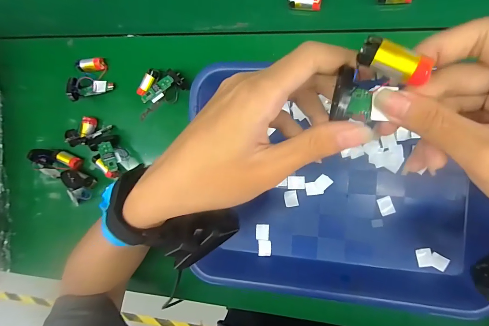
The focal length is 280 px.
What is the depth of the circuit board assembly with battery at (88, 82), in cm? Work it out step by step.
Endpoints: (66, 95), (114, 83)
Physical size ≈ 6.4 cm
Size in pixels = √((114 − 66)² + (95 − 83)²) = 49 px
Depth = focal length × physical size / size in pixels = 280 × 6.4 / 49 = 36.6 cm
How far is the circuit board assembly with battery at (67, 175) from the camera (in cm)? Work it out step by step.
Endpoints: (33, 149), (88, 200)
Physical size ≈ 10.0 cm
Size in pixels = √((88 − 33)² + (200 − 149)²) = 75 px
Depth = focal length × physical size / size in pixels = 280 × 10.0 / 75 = 37.3 cm
